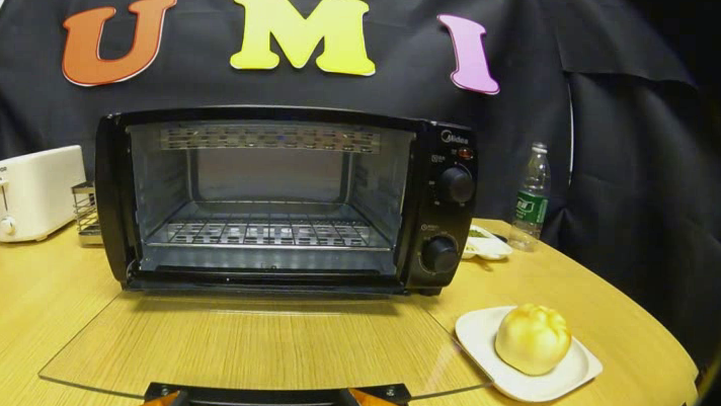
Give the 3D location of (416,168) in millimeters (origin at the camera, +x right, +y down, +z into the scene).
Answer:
(48, -34, 271)

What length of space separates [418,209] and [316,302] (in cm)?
13.2

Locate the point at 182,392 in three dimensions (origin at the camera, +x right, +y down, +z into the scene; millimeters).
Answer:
(-78, 99, 108)

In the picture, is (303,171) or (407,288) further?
(303,171)

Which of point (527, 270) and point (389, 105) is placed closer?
point (527, 270)

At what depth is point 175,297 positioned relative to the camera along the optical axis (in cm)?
24.7

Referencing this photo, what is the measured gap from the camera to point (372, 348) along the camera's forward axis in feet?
0.735

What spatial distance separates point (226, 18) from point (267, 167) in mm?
493

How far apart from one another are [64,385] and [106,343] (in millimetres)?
57

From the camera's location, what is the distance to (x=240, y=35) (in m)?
0.614

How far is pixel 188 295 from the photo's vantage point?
0.255 meters

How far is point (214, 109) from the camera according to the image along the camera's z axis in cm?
21.7

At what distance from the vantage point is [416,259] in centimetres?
28.7

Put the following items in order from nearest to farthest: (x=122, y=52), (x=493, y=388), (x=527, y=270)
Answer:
(x=493, y=388)
(x=527, y=270)
(x=122, y=52)

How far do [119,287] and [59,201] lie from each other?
0.280 meters

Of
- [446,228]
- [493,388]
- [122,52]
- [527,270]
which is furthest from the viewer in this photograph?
[122,52]

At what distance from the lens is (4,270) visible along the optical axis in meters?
0.205

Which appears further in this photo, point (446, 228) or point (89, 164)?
point (89, 164)

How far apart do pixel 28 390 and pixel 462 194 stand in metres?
0.374

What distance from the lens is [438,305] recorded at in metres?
0.307

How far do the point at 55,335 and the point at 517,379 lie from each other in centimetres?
37.4

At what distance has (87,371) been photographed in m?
0.129

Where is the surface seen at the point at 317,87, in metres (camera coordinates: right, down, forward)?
(-0.078, -0.294, 0.680)
